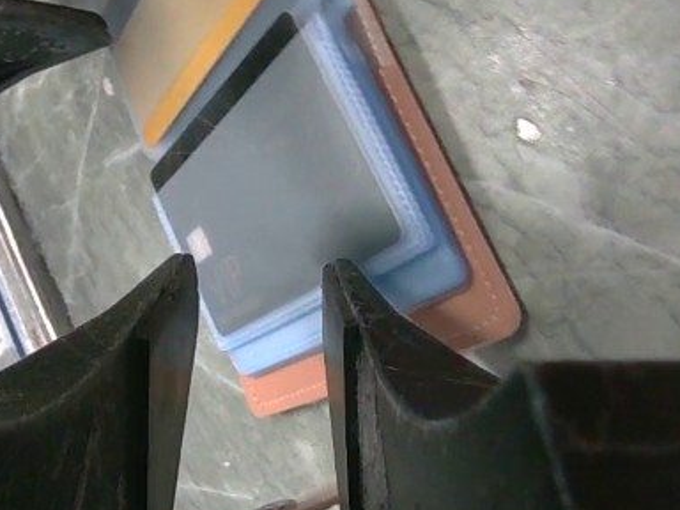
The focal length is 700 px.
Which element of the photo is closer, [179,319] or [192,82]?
[179,319]

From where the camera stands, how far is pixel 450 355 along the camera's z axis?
0.09 m

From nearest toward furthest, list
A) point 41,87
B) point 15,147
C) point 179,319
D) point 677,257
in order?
1. point 677,257
2. point 179,319
3. point 41,87
4. point 15,147

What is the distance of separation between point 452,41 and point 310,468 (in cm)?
13.1

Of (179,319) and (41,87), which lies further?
(41,87)

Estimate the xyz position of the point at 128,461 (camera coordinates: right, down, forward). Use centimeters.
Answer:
(-2.9, 2.8, 9.5)

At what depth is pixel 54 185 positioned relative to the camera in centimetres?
31.2

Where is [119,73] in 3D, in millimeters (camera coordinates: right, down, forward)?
(-72, -59, 219)

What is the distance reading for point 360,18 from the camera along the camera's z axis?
5.77 inches

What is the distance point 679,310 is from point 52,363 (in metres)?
0.10

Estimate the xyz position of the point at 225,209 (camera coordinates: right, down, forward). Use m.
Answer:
(-0.031, -0.012, 0.185)

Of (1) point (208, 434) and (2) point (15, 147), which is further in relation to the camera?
(2) point (15, 147)

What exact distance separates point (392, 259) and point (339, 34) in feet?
0.16

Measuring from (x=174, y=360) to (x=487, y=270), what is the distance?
0.06 m

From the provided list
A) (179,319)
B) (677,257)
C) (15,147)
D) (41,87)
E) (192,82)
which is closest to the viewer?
(677,257)

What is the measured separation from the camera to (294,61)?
0.500 feet

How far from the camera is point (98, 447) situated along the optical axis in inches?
3.10

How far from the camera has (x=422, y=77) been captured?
0.458ft

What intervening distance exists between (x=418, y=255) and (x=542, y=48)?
0.151 feet

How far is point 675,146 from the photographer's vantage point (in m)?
0.11

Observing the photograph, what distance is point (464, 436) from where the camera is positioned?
47 mm

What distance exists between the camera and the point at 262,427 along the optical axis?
0.731ft
